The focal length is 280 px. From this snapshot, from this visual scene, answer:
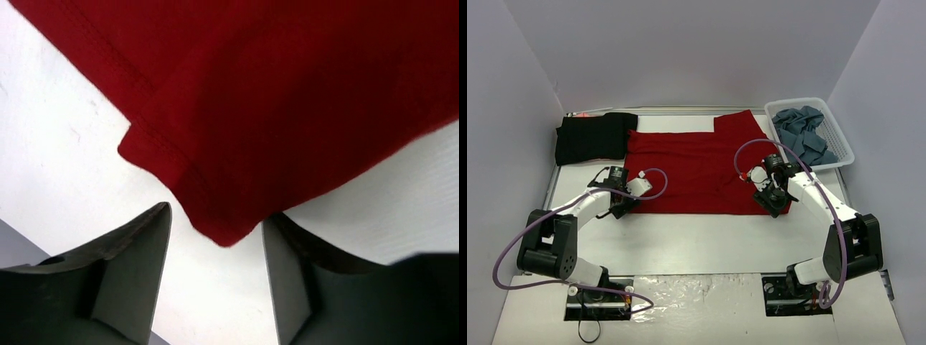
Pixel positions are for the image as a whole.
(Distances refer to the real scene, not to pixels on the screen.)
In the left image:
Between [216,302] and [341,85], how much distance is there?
194 millimetres

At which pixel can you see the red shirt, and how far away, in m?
[215, 222], 0.152 m

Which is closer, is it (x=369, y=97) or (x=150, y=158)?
(x=369, y=97)

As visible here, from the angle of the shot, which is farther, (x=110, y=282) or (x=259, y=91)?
(x=259, y=91)

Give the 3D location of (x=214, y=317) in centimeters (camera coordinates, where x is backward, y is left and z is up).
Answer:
(-24.6, 1.0, -12.3)

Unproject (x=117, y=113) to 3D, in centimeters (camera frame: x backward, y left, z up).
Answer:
(-14.7, 5.7, 3.3)

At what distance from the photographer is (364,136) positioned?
0.105 metres

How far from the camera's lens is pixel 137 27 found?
4.38 inches

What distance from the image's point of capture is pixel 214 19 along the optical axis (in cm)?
9.9

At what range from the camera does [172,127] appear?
0.429ft

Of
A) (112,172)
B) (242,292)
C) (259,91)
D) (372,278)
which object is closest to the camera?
(372,278)

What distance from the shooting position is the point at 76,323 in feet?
0.216

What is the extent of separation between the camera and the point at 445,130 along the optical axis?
9.7 cm

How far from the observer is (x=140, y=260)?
0.110 meters

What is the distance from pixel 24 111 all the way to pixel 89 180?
2.26 inches

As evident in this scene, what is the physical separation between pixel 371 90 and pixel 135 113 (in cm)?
10.3

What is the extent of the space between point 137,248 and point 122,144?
6.0 centimetres

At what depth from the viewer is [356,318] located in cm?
5.5
